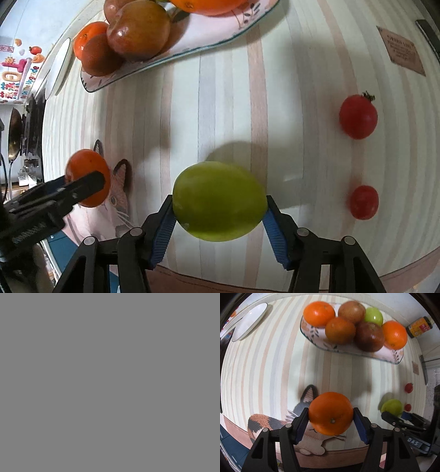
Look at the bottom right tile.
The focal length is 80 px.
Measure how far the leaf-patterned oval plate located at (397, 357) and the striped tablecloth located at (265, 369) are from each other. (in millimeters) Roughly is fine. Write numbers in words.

Three hundred twenty-one millimetres

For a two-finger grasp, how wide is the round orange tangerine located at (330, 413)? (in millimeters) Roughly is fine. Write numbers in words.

Fifty-four millimetres

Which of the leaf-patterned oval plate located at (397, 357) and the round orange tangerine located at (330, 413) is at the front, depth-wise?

The round orange tangerine

